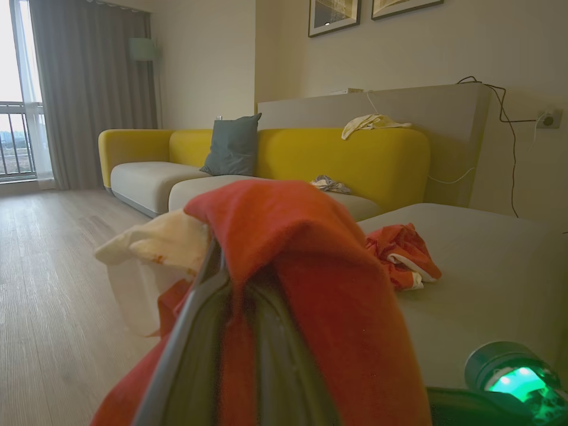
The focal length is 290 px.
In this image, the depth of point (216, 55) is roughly 244 centimetres.
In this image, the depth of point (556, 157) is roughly 130 centimetres.
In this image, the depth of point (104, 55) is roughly 283 centimetres.
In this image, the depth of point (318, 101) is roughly 182 centimetres.
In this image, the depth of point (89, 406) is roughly 64 centimetres.
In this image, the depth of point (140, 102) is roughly 322 centimetres.
